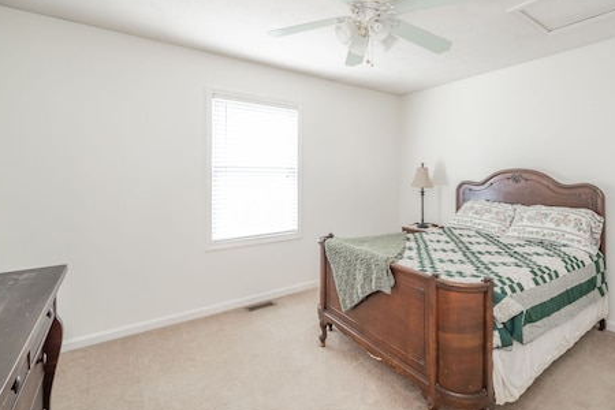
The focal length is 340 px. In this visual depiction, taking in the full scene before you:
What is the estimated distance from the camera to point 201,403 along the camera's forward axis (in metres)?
2.25

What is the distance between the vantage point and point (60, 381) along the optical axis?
2.60 meters

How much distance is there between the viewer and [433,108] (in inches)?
166

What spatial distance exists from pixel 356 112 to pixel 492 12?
2.26m

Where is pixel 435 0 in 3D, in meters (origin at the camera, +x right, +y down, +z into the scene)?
(0.65, -1.03, 1.52)

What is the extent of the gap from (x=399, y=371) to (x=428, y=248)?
92cm

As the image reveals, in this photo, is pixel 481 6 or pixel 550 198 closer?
pixel 481 6

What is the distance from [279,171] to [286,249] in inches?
34.9

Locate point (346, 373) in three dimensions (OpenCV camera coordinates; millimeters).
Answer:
(296, 1139, 2405)

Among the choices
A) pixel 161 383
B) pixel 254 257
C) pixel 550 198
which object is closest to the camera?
pixel 161 383

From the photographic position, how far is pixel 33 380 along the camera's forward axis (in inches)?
58.3

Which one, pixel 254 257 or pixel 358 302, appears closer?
pixel 358 302

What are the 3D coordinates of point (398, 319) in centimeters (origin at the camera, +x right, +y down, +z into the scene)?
(58, 70, 210)

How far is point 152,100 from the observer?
315 cm

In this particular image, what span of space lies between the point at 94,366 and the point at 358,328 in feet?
6.15

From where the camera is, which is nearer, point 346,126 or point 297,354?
point 297,354

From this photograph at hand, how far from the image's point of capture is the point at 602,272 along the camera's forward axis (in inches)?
99.2

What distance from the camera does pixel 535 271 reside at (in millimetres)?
1972

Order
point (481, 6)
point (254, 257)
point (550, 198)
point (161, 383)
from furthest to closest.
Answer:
point (254, 257) > point (550, 198) > point (161, 383) > point (481, 6)

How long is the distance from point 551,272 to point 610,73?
197 centimetres

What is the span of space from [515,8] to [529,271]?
181 cm

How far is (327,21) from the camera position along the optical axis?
1.83 meters

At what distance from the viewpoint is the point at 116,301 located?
124 inches
